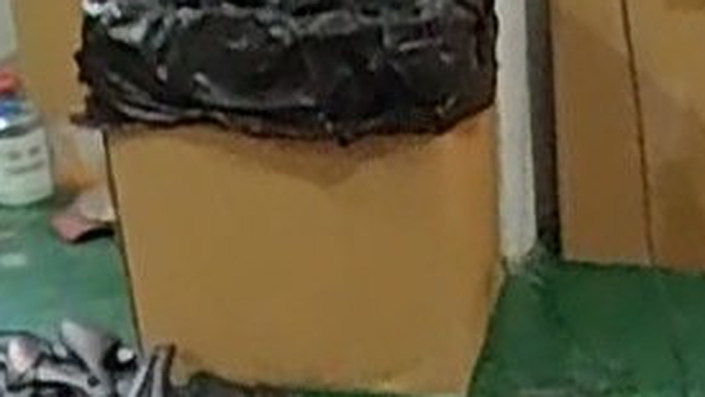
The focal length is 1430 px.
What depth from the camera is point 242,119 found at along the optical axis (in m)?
1.455

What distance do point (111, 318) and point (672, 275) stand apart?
69.8 centimetres

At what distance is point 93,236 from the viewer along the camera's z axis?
82.80 inches

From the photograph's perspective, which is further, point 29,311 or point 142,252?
point 29,311

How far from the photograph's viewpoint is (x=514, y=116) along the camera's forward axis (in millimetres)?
1758

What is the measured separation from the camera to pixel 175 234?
153.3cm

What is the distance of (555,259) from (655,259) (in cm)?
11.9

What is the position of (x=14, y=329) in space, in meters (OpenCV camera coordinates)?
(-0.438, 0.169, 1.825)

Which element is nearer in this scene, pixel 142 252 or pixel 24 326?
pixel 142 252

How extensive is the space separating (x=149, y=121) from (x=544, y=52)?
1.836 feet

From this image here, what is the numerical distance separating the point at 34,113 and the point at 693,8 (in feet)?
3.364

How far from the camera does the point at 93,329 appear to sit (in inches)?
68.86

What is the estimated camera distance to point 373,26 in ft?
4.671

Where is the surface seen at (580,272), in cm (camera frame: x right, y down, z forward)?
(27.6, 9.1, 175.8)

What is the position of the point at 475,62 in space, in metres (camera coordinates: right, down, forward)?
(0.125, -0.139, 1.486)

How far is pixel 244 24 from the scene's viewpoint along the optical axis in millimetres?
1449

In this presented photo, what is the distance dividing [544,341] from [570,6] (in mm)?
447

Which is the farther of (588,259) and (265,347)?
(588,259)

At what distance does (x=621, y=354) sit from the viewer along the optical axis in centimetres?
155.6

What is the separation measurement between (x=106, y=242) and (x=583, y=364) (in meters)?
0.807

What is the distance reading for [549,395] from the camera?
4.964 ft
